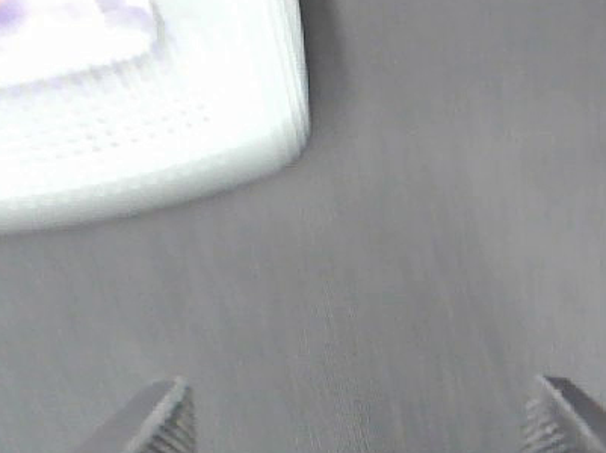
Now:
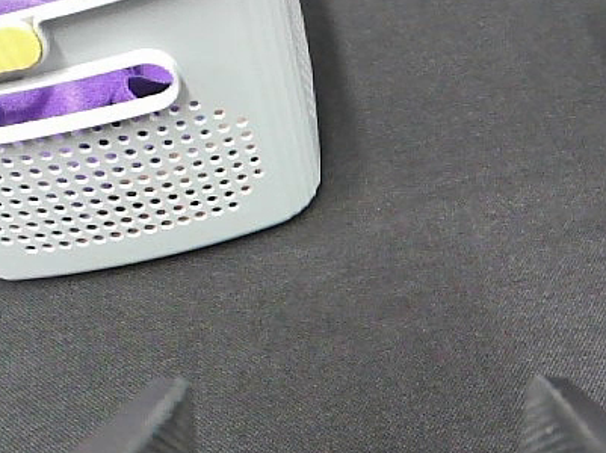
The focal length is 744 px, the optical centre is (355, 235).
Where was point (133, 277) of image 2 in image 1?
[118, 228]
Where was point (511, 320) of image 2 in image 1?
[508, 272]
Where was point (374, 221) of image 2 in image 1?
[366, 167]
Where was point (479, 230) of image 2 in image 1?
[476, 177]
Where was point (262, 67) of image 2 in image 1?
[246, 8]
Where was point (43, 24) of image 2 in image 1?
out of view
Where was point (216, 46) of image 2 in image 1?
out of view
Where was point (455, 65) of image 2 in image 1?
out of view
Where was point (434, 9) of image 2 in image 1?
out of view
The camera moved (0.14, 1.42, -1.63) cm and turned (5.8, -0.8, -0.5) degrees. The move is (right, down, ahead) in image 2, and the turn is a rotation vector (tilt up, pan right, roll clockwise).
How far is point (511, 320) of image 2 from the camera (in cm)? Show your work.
In image 1: (508, 272)
Lens distortion: small
Without the rotation = (508, 272) rotated by (-5.8, 0.8, 0.5) degrees = (520, 350)
Parallax in y = 350 − 320 = 30 px
Pixels from centre = 350 − 235 = 115 px
Depth = (focal length × move down − pixels from centre × move ahead) ÷ parallax = (744 × 1.42 − 115 × (-1.63)) ÷ 30 = (1056.48 − (-187.45)) ÷ 30 = 1243.93 ÷ 30 = 41.5 cm
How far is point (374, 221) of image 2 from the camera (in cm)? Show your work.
In image 1: (366, 167)
Lens distortion: small
Without the rotation = (366, 167) rotated by (-5.8, 0.8, 0.5) degrees = (377, 243)
Parallax in y = 243 − 221 = 22 px
Pixels from centre = 243 − 235 = 8 px
Depth = (focal length × move down − pixels from centre × move ahead) ÷ parallax = (744 × 1.42 − 8 × (-1.63)) ÷ 22 = (1056.48 − (-13.04)) ÷ 22 = 1069.52 ÷ 22 = 48.6 cm
